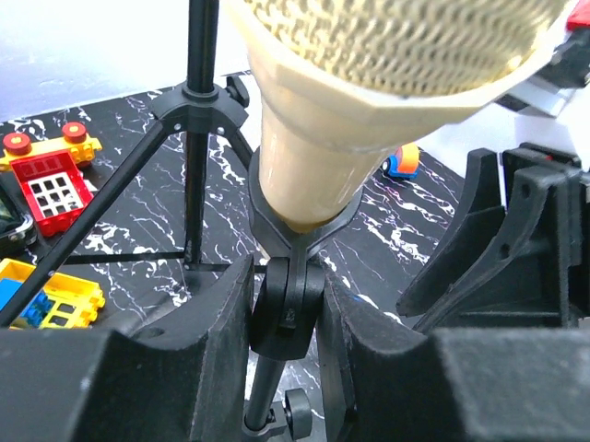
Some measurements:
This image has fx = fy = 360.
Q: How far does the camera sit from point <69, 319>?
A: 0.349 m.
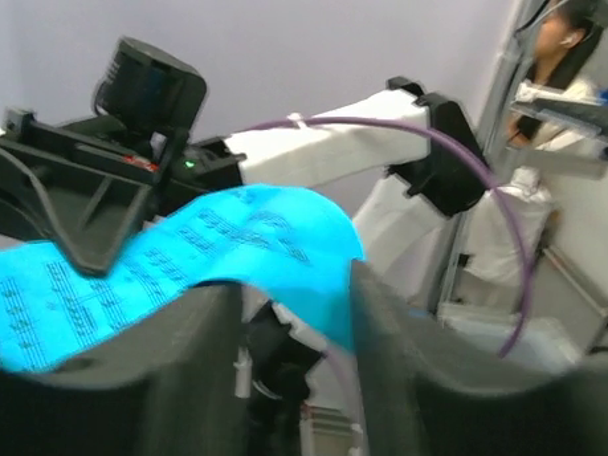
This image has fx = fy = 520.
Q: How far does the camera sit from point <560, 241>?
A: 3.131 m.
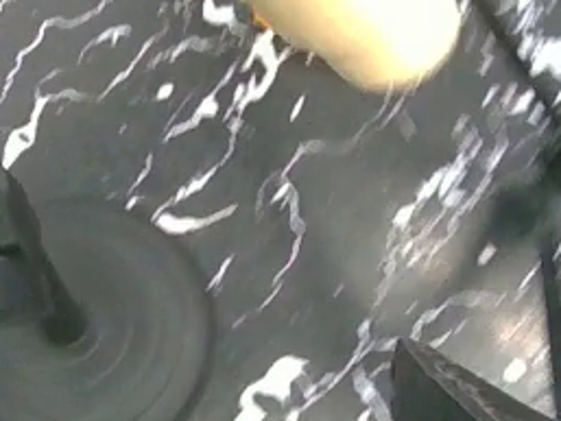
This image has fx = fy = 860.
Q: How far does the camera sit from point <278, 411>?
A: 0.332 m.
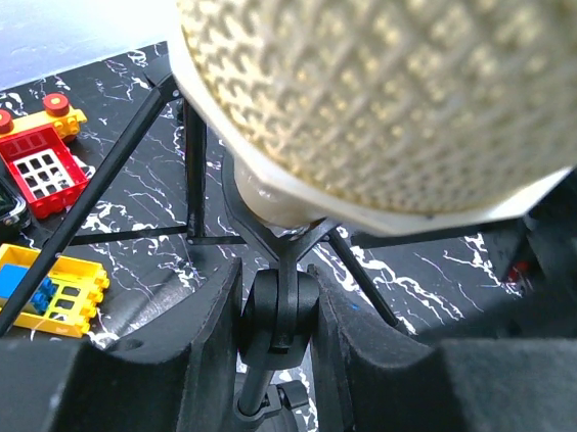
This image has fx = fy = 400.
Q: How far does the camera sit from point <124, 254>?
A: 0.428 m.
